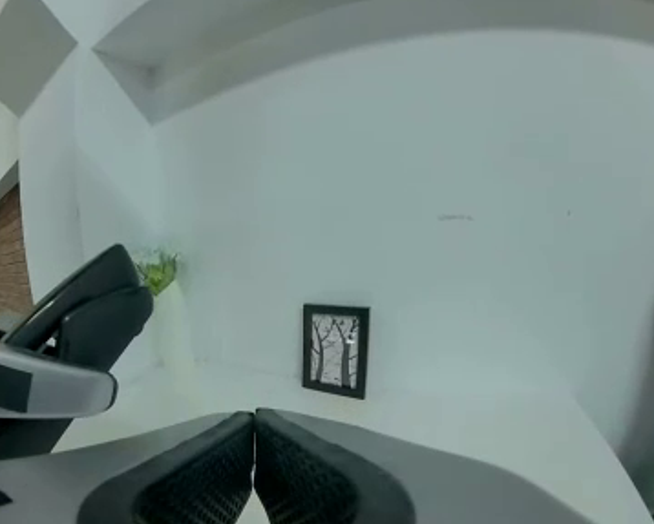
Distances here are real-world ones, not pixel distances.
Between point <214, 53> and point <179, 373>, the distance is 0.671 metres.
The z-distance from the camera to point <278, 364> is 0.498 metres.
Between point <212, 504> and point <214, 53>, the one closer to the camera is point <212, 504>.
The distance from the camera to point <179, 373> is 0.485 metres.
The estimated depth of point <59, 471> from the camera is 0.038 metres.
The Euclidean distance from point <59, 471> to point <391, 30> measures 0.579 metres.
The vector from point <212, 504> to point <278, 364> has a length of 0.448 metres.
